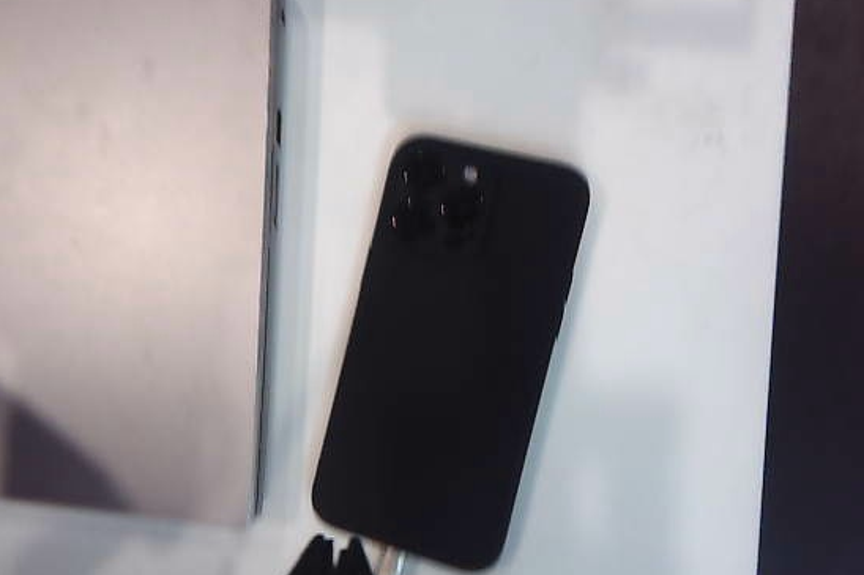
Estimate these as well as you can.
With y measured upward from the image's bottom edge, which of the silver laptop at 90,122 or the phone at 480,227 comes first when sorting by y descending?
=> the silver laptop
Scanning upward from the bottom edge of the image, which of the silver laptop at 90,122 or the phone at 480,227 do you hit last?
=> the silver laptop
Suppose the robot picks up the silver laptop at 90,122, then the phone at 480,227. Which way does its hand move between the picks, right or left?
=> right
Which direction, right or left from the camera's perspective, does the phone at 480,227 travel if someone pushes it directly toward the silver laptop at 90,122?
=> left
